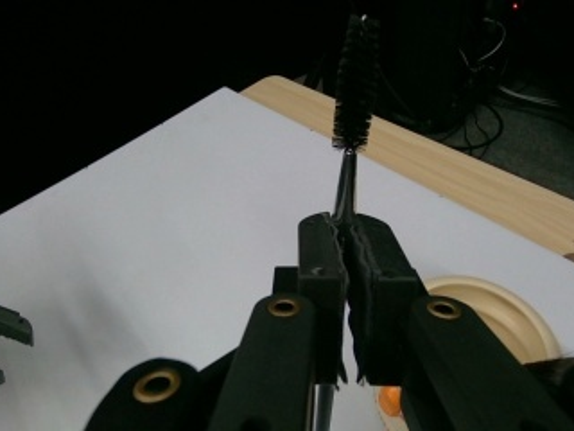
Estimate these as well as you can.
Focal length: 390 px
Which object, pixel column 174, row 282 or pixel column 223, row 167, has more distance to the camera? pixel column 223, row 167
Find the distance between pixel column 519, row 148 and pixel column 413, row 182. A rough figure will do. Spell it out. one hundred twenty-one centimetres
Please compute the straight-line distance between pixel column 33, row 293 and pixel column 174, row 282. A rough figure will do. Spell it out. sixteen centimetres
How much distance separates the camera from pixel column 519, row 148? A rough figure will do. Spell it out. one hundred forty centimetres
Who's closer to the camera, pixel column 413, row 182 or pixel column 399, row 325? pixel column 399, row 325
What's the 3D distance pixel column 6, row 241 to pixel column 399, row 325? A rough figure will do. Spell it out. fifty-four centimetres
